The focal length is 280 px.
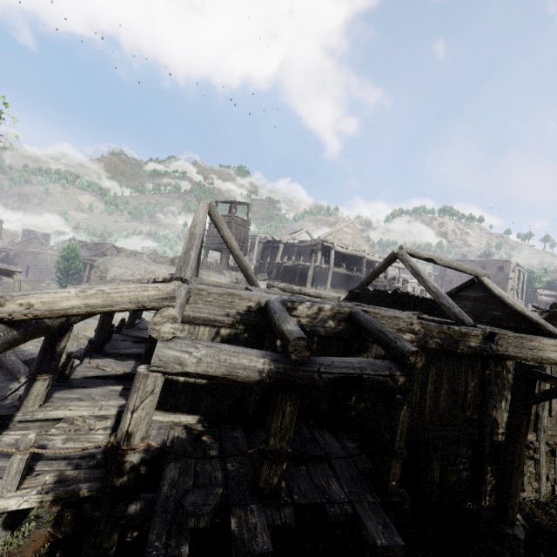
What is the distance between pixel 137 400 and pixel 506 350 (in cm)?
1032

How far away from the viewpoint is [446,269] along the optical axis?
54.7 metres

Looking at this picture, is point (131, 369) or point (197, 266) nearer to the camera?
point (131, 369)

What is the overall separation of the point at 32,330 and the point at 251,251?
52.4m

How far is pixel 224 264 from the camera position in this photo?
101ft

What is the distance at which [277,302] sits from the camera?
658 centimetres

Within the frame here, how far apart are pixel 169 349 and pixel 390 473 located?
4520 millimetres

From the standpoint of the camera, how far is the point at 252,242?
56.8 metres

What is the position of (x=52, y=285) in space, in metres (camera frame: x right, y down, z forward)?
(-36.37, 1.05, 44.84)

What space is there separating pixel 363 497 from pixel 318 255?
2583cm

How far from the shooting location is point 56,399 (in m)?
6.50

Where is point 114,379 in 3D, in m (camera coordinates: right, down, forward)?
(-4.66, 2.88, 7.91)

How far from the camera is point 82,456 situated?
16.0 ft

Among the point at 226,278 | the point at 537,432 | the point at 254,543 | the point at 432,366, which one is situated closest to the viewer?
the point at 254,543

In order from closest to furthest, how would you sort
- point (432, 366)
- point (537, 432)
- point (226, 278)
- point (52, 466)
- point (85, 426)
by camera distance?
point (52, 466) → point (85, 426) → point (432, 366) → point (537, 432) → point (226, 278)

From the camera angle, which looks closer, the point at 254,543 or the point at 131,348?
the point at 254,543

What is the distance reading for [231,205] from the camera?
35.0 metres

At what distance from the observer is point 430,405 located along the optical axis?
8.00 meters

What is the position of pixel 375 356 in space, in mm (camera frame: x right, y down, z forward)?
(2646, 2124, 7594)

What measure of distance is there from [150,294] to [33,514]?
6.77 metres

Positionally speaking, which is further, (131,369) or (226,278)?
(226,278)

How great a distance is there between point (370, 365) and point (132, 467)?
13.5 feet

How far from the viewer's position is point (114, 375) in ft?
26.3
